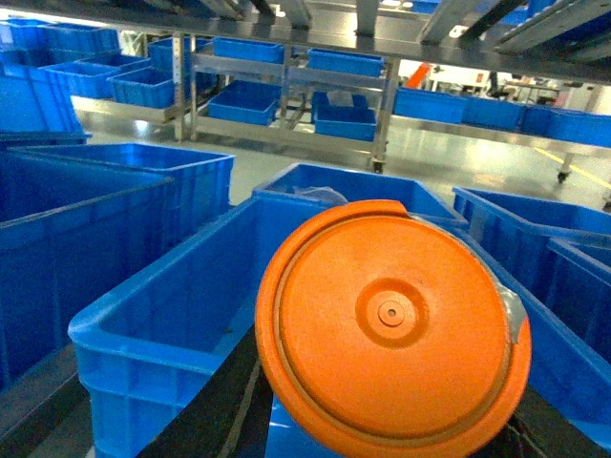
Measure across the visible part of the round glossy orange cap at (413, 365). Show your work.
Physical size ≈ 4.7 cm
Edges: (287, 239), (488, 440)
Size in pixels = √((488 - 287)² + (440 - 239)²) = 284 px
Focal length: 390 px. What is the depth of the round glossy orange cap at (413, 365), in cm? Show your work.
Depth = focal length × physical size / size in pixels = 390 × 4.7 / 284 = 6.5 cm
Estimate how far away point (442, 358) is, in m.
0.063
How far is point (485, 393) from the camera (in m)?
0.062
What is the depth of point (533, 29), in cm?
71.5
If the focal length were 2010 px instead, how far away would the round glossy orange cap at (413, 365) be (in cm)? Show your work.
Depth = focal length × physical size / size in pixels = 2010 × 4.7 / 284 = 33.3 cm
